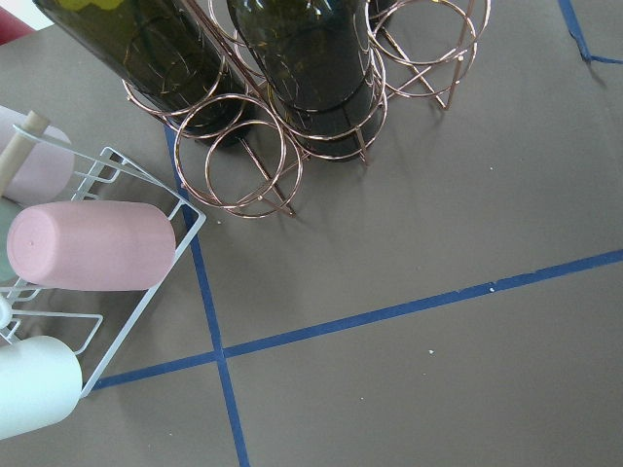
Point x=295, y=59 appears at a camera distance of 26.6 centimetres.
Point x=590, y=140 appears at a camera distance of 41.0 centimetres.
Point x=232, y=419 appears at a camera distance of 45.1 centimetres.
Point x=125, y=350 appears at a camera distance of 47.0 centimetres.
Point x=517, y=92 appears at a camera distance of 42.1 centimetres.
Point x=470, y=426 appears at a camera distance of 41.7 centimetres.
